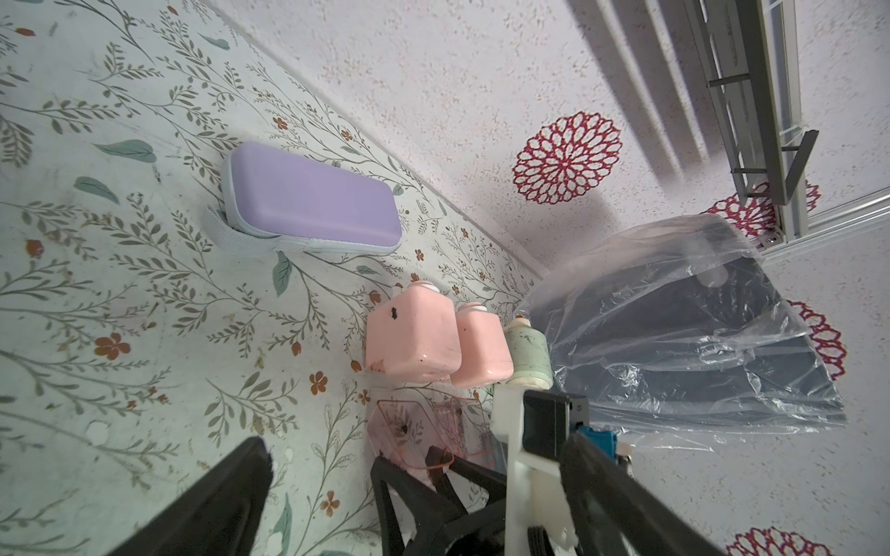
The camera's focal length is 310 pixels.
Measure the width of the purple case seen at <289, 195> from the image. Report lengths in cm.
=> 7.2
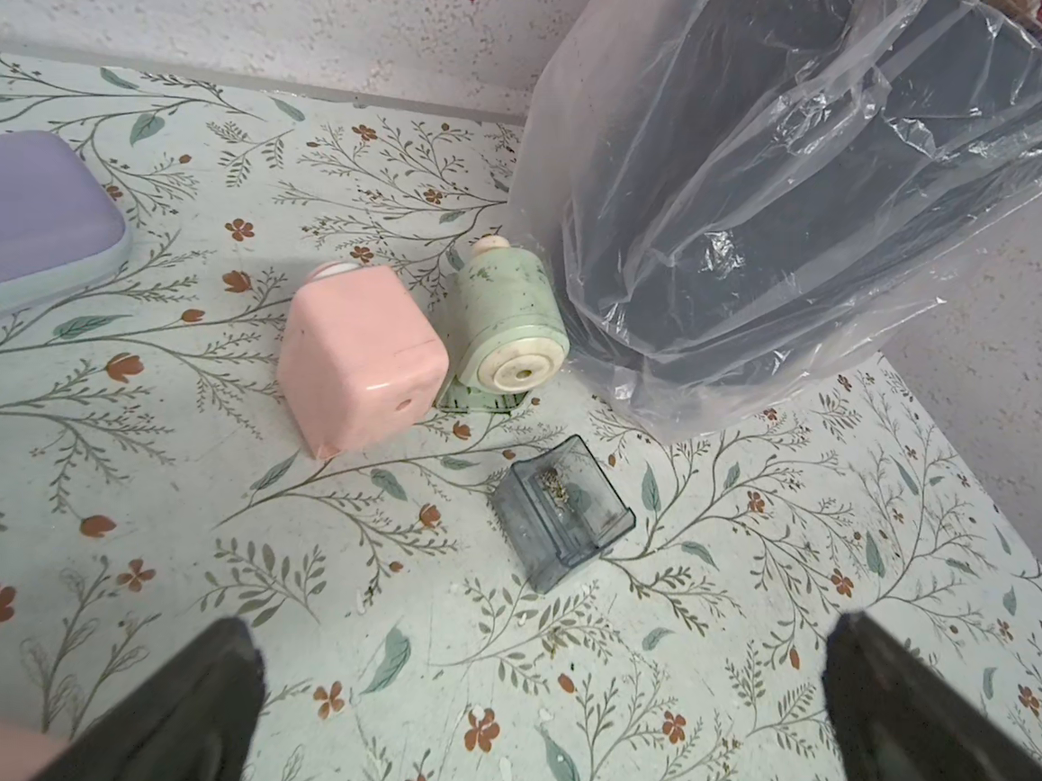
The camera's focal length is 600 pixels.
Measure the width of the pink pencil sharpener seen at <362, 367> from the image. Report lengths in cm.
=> 8.3
